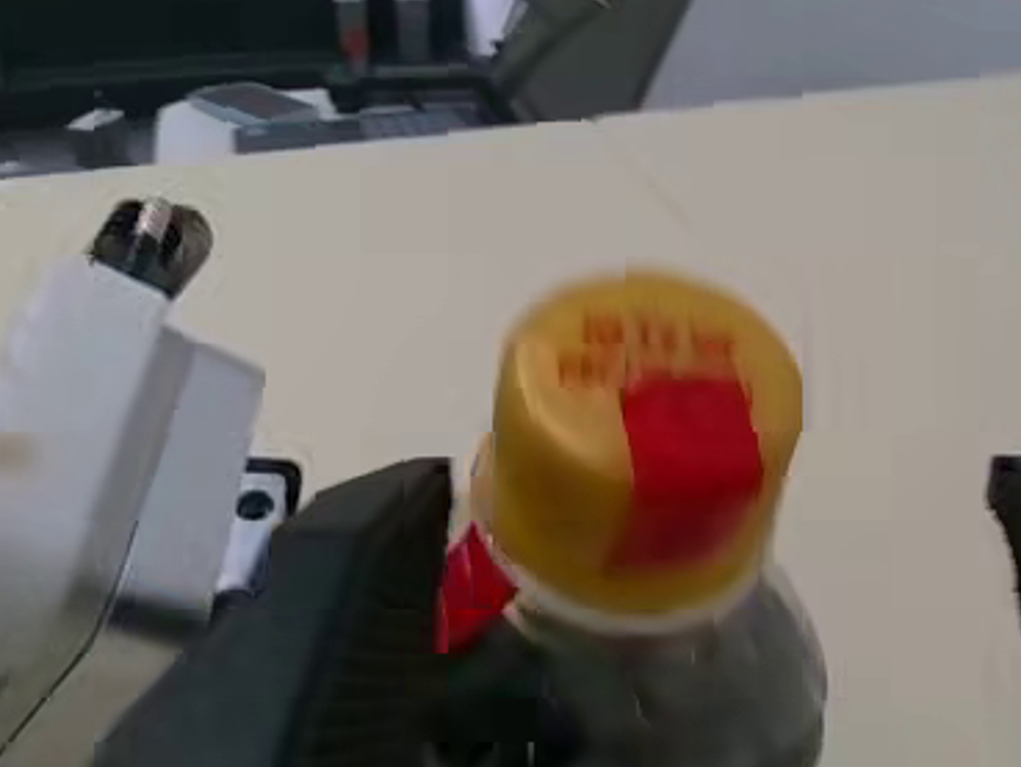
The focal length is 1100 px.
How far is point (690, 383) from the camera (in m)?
0.102
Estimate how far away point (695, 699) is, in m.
0.118
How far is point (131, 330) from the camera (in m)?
0.119
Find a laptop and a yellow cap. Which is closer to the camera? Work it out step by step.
Laptop: pixel (604, 1), depth ≈ 92.4 cm
Yellow cap: pixel (629, 483), depth ≈ 9.5 cm
Comparison: 9.5 < 92.4
Answer: yellow cap
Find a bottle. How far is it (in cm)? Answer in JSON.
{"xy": [621, 754], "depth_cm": 11.6}
